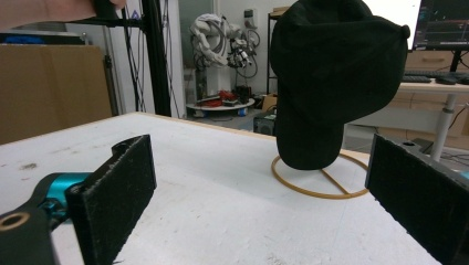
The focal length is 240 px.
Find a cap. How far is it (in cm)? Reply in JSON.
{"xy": [331, 77], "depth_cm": 26.8}
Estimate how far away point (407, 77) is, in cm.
134.7
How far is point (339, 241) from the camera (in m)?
0.250
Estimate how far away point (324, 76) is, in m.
0.269
